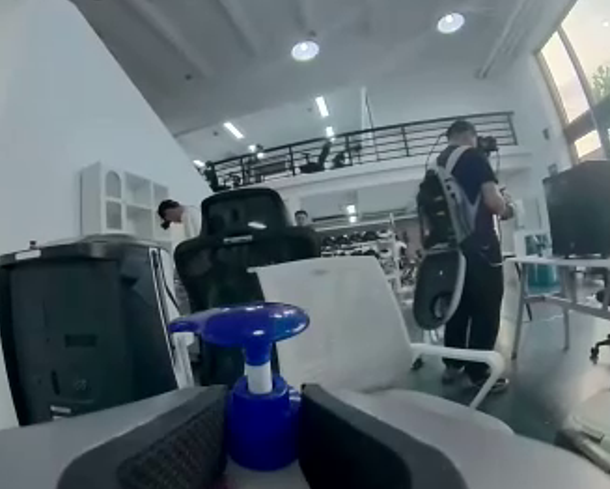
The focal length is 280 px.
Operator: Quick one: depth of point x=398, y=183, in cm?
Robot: 555.9 cm.
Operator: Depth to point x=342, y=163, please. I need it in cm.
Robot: 587.3 cm.
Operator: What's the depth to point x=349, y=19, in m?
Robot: 4.634 m.
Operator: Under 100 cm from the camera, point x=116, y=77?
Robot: No.
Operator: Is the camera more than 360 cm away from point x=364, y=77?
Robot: Yes.
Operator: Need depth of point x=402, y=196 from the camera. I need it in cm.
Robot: 592.4 cm.
